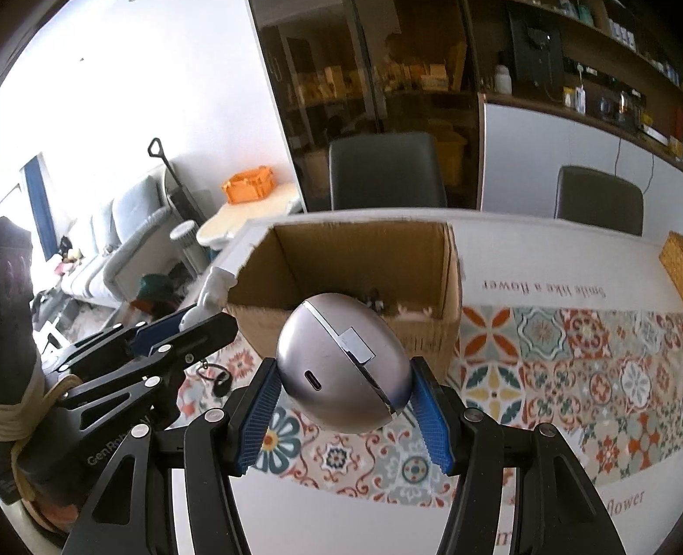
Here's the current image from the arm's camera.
Q1. What's the depth to the spot at (254, 433), in cm? Format: JSON
A1. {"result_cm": 7.7}

Q2. What's the distance from my viewpoint to the spot at (398, 159), in cm? Format: JSON
A2. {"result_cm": 84.2}

Q3. From the camera's point of view, how much farther is the spot at (207, 153) than the spot at (299, 284), in cm? Format: JSON
A3. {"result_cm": 116.4}

